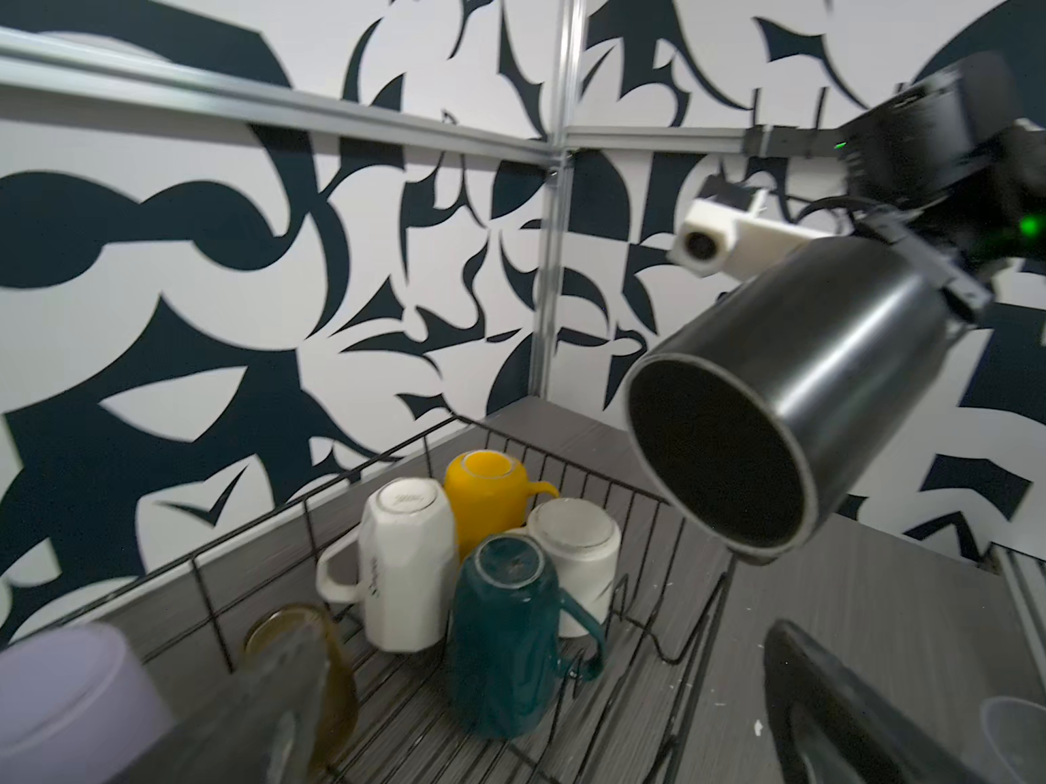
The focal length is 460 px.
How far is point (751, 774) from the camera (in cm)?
33.7
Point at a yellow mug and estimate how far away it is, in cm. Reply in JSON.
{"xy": [487, 486], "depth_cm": 41.1}
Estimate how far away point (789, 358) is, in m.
0.146
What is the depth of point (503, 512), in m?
0.415
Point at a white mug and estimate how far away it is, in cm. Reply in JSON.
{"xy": [406, 537], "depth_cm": 33.5}
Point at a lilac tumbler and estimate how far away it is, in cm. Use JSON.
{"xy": [52, 719], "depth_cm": 18.7}
